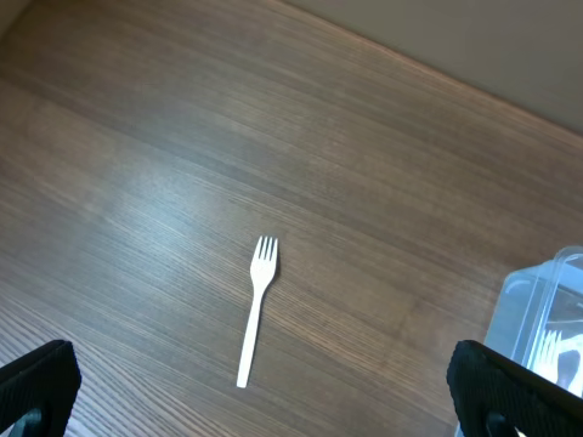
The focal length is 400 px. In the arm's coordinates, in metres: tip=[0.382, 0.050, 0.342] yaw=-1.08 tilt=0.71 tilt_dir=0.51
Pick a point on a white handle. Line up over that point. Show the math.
White handle: at (249, 340)
Spot straight below the gripper: (270, 329)
Gap right in the image ≈ -0.024 m
Gap up in the image ≈ -0.012 m
Image right, in the arm's axes = (cos(yaw), sin(yaw)) = (cos(-1.08), sin(-1.08)) = (0.471, -0.882)
Image up, in the arm's axes = (-sin(yaw), cos(yaw)) = (0.882, 0.471)
Move = gap right × image right + gap up × image up = -0.024 × (0.471, -0.882) + (-0.012) × (0.882, 0.471) = (-0.022, 0.016) m
Target = tip + move = (0.382, 0.050) + (-0.022, 0.016) = (0.360, 0.066) m
Distance to move = √((-0.022)² + 0.016²) = 0.027 m
Already lined up (within 0.02 m)? 0.027 ≥ 0.02, so no
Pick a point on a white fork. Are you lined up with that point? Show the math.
White fork: at (265, 254)
Spot straight below the gripper: (270, 329)
Gap right in the image ≈ -0.008 m
Gap up in the image ≈ 0.083 m
Image right, in the arm's axes = (cos(yaw), sin(yaw)) = (cos(-1.08), sin(-1.08)) = (0.471, -0.882)
Image up, in the arm's axes = (-sin(yaw), cos(yaw)) = (0.882, 0.471)
Move = gap right × image right + gap up × image up = -0.008 × (0.471, -0.882) + 0.083 × (0.882, 0.471) = (0.069, 0.046) m
Target = tip + move = (0.382, 0.050) + (0.069, 0.046) = (0.451, 0.096) m
Distance to move = √(0.069² + 0.046²) = 0.083 m
Lined up (within 0.02 m)? 0.083 ≥ 0.02, so no
